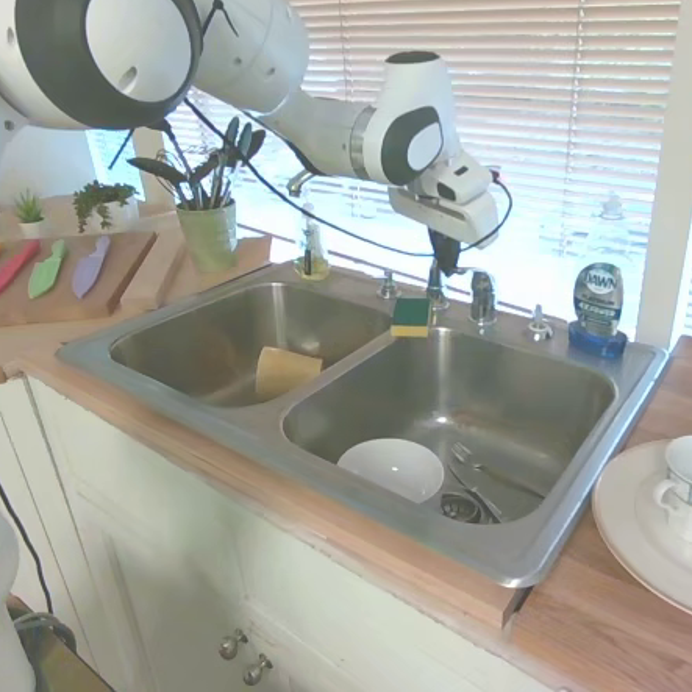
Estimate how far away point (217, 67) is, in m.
0.488
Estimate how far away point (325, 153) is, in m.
0.742
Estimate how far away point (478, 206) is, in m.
0.806
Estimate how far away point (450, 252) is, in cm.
92.1
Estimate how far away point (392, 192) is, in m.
0.931
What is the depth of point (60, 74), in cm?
34.2
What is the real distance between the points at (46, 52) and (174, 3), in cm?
8.0
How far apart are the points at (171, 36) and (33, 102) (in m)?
0.096
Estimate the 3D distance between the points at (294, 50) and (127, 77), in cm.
20.3
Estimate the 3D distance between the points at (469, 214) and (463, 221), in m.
0.034
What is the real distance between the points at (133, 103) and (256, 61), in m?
0.164
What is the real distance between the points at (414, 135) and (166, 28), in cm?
36.9
